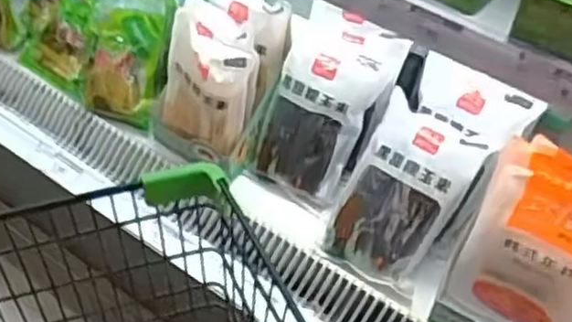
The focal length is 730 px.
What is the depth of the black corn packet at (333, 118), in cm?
103.1
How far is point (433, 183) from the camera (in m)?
0.947
